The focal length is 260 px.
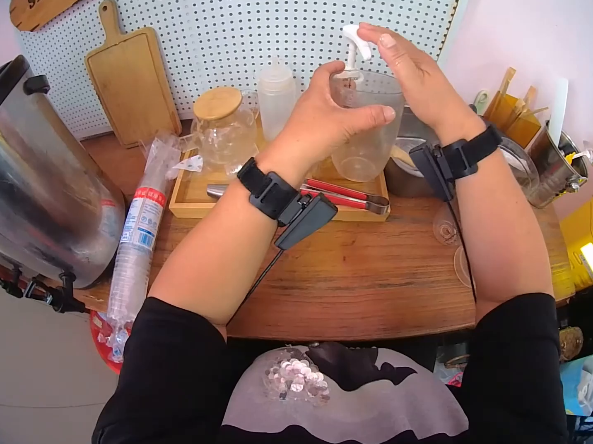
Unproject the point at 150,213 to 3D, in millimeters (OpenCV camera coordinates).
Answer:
(-250, -13, 385)

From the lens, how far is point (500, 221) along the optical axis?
0.612 ft

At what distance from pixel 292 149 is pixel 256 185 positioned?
45 millimetres

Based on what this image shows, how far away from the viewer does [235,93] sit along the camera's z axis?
39.8 cm

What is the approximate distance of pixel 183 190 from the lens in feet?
1.459

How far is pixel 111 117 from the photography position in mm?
445

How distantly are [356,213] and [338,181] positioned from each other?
0.235ft

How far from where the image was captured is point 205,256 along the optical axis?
0.228 metres

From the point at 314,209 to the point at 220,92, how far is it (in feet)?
1.010

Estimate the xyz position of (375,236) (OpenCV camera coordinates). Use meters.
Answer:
(0.134, 0.025, 0.423)

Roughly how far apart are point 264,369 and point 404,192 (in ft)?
1.256

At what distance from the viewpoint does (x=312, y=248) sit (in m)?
0.415

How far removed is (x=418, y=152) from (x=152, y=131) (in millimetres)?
539

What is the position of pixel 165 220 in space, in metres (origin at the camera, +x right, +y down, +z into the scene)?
(-0.239, -0.002, 0.422)

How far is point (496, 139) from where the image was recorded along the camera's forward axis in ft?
0.601

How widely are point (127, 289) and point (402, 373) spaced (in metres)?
0.391

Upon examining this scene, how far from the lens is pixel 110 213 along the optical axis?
0.369 meters

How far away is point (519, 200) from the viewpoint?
17.5 centimetres
